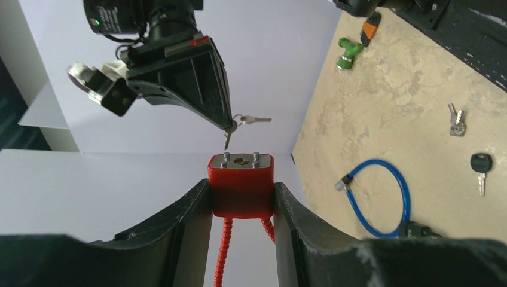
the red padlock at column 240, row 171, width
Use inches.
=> Best guess: 1.2 inches.
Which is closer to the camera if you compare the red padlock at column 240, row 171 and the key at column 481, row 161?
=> The red padlock is nearer.
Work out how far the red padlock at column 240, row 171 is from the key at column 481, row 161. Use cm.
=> My estimate is 41.3 centimeters.
